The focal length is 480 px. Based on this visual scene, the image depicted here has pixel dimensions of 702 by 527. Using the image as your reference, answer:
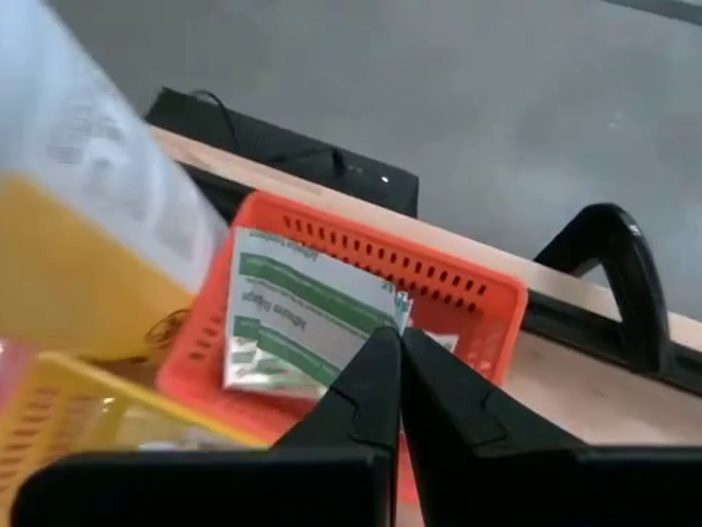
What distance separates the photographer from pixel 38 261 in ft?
0.468

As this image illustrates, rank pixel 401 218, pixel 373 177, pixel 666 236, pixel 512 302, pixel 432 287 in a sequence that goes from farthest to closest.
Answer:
1. pixel 666 236
2. pixel 373 177
3. pixel 401 218
4. pixel 432 287
5. pixel 512 302

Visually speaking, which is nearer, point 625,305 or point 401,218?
point 625,305

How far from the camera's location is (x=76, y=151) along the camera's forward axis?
0.452ft

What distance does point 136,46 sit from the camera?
1417mm

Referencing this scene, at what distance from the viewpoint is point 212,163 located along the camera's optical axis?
31.9 cm

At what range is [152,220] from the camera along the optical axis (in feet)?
0.603

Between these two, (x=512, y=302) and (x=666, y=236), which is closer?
(x=512, y=302)

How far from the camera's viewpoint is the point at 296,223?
0.261m

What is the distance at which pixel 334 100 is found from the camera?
1327 millimetres

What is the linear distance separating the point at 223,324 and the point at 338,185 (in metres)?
0.455

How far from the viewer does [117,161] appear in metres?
0.157

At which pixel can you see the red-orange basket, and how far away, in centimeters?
[476, 299], 25.5 centimeters

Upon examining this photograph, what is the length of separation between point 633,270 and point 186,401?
232 millimetres

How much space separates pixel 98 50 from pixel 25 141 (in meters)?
1.579

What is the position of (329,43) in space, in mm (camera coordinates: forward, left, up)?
(1393, 62, 649)

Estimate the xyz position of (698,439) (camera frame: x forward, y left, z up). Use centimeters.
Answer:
(25.2, -18.9, -9.6)

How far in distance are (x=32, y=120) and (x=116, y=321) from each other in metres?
0.101
